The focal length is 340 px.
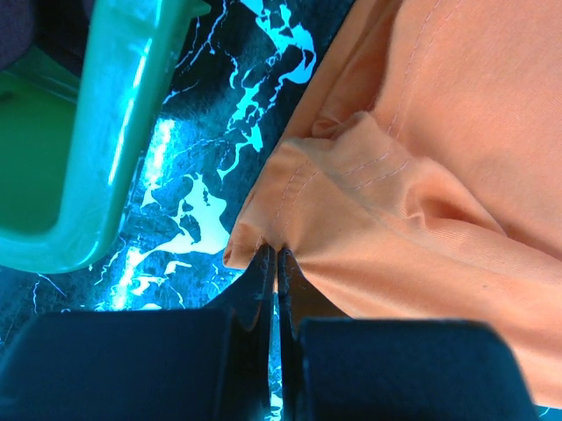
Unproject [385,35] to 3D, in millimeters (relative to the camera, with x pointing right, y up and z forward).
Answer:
(33, 57, 108)

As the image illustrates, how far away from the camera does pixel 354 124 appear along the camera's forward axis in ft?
0.378

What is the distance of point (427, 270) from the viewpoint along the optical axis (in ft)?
0.504

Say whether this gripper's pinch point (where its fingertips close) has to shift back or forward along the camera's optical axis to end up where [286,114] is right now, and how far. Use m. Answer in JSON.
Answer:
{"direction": "back", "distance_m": 0.028}

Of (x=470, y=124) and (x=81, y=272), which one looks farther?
(x=81, y=272)

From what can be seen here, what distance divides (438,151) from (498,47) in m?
0.037

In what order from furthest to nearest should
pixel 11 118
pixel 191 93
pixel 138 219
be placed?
1. pixel 138 219
2. pixel 191 93
3. pixel 11 118

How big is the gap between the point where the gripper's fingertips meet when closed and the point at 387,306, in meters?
0.059

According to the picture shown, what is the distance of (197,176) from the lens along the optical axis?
0.134 metres

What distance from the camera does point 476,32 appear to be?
109mm

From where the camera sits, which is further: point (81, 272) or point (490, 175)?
point (81, 272)

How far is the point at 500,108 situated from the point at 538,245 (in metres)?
0.066

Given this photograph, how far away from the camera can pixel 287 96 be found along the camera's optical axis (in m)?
0.118

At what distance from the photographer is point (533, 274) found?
0.477ft

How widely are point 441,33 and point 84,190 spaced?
0.367ft

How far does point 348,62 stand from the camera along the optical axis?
11.3 centimetres

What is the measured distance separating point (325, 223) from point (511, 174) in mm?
75

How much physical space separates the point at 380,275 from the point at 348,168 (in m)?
0.059

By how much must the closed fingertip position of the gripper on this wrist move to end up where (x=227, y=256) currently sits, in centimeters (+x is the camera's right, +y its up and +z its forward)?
(-2.2, 0.0, 0.2)

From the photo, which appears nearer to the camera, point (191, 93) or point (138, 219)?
point (191, 93)

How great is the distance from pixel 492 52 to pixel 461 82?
0.040ft

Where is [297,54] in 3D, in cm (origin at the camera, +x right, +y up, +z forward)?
(0.5, 5.2, 11.1)

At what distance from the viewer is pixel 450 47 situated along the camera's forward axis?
11.1cm

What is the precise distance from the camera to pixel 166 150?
0.420 feet

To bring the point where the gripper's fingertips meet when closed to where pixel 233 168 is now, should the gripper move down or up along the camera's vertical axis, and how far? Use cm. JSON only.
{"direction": "up", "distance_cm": 3.7}

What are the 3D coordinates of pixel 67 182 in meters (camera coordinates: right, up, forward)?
(-0.041, 0.006, 0.065)

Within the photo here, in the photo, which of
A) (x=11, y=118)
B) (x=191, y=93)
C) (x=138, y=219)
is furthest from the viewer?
(x=138, y=219)
